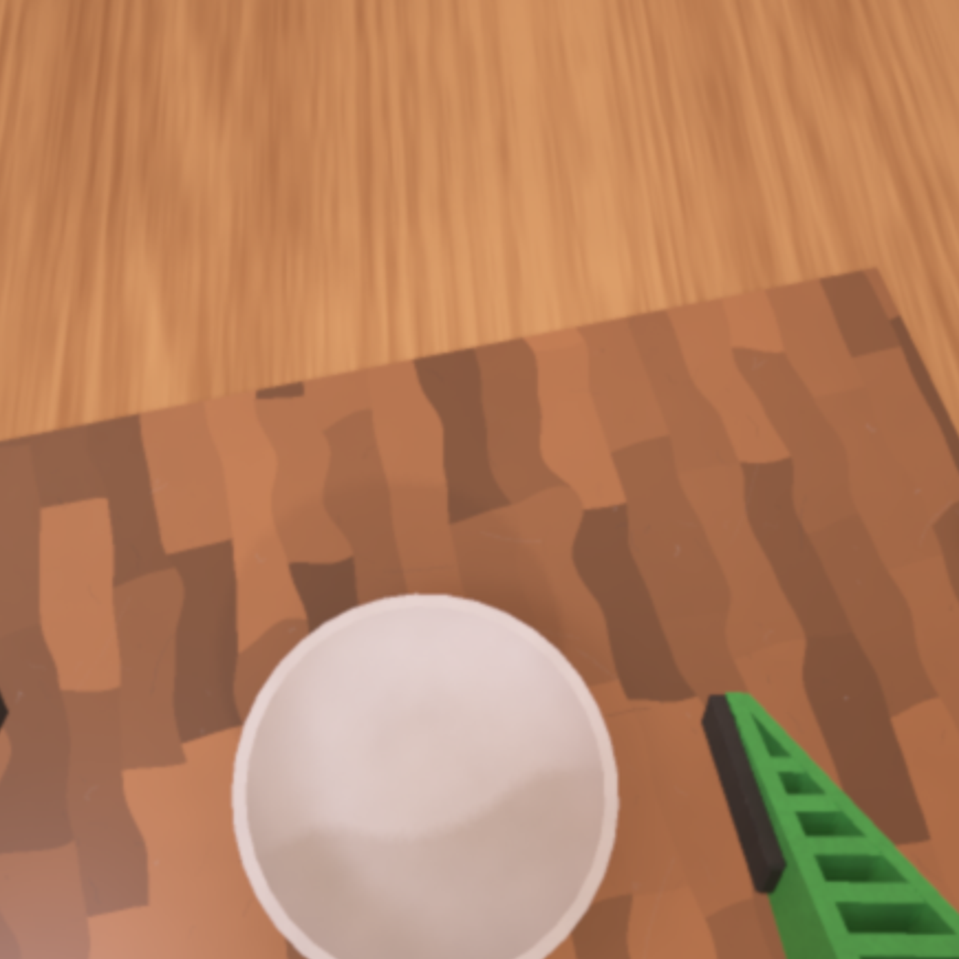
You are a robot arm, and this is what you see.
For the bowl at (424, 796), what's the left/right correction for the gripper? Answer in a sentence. The horizontal offset in the image from the tool tip to the bowl is 0.4 in to the right.
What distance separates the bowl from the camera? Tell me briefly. Measured from the camera, the bowl is 8.2 in away.
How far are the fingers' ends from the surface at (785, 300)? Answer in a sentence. Measured from the fingertips, the surface at (785, 300) is 8.3 in away.
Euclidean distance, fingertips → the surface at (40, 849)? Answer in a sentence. Right now, the surface at (40, 849) is 5.3 in from the gripper tips.
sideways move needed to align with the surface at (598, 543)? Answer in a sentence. Measured left/right from the fingertips, the surface at (598, 543) sits 2.3 in to the right.
